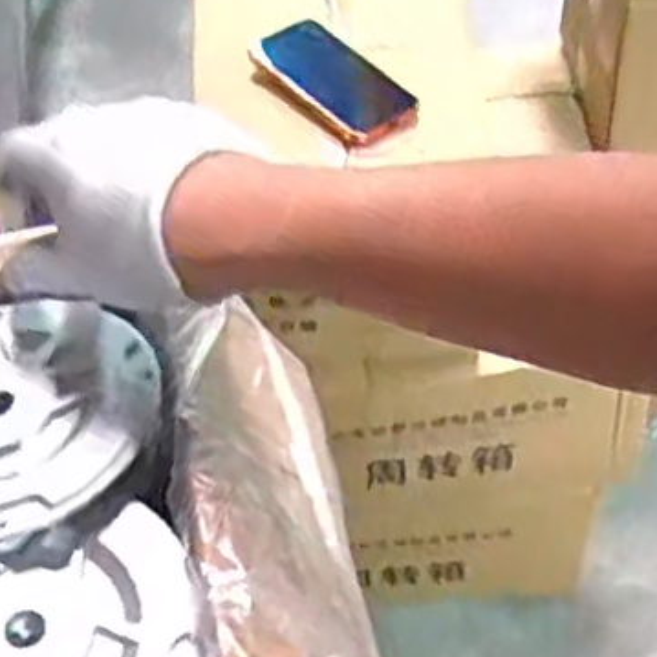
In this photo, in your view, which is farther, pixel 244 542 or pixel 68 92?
pixel 68 92

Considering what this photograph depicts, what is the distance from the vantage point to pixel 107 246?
469 mm

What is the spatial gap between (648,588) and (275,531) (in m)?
1.02

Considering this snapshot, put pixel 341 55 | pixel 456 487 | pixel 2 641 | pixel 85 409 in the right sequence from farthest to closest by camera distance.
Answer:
pixel 456 487 → pixel 341 55 → pixel 85 409 → pixel 2 641

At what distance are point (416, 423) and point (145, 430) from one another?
2.206 ft

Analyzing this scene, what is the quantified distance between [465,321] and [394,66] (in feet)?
2.48

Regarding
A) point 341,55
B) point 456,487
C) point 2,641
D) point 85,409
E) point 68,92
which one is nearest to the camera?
point 2,641

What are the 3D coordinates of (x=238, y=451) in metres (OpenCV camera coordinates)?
(-0.040, 0.055, 0.520)

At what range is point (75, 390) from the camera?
0.52 meters

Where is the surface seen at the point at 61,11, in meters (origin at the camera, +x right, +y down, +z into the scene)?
(-0.507, -0.600, 2.293)

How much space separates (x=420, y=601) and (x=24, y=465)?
3.104 ft

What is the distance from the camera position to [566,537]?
4.451 feet

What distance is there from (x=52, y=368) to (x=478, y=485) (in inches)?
31.08

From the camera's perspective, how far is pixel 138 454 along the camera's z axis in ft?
1.62

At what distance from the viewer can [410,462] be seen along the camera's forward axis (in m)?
1.20

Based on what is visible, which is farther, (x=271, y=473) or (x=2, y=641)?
(x=271, y=473)

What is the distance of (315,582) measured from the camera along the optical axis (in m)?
0.51

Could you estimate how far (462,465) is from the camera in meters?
1.23

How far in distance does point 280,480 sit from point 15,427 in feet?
0.40

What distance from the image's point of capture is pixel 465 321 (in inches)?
17.36

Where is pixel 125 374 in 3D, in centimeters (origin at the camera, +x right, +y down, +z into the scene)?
(-9.0, 2.0, 52.1)

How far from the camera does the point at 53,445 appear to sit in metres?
0.50

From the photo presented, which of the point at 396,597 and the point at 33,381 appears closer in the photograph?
the point at 33,381
